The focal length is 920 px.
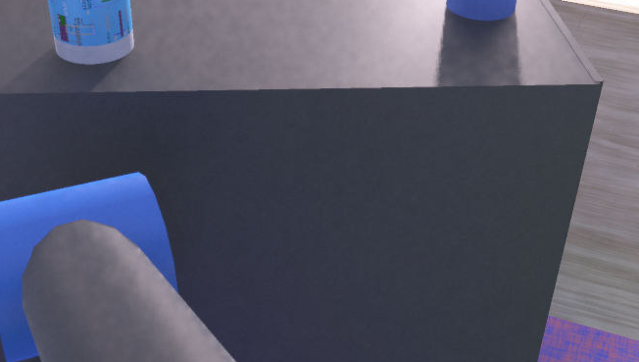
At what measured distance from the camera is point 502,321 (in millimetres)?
834

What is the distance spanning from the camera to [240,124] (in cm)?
69.4

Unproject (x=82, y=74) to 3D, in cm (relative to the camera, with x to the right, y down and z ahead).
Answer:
(-17.7, -8.0, 69.0)

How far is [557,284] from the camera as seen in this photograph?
4.658 ft

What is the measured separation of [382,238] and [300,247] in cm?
6.9

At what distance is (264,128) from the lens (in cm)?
69.8

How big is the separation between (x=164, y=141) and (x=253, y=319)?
7.75 inches

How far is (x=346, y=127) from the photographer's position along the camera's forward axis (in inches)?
27.68

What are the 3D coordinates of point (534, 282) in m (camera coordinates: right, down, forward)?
(0.189, 0.089, 0.810)

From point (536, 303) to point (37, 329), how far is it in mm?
502

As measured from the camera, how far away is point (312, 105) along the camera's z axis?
2.263ft

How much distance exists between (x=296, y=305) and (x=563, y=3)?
1.988 feet

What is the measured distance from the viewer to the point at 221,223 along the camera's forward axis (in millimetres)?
746

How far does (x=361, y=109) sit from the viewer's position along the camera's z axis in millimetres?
695

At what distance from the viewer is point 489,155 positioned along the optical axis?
72.9 cm

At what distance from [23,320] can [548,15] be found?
0.510 m

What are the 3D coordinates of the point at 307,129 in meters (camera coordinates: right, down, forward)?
(-0.009, -0.039, 0.702)
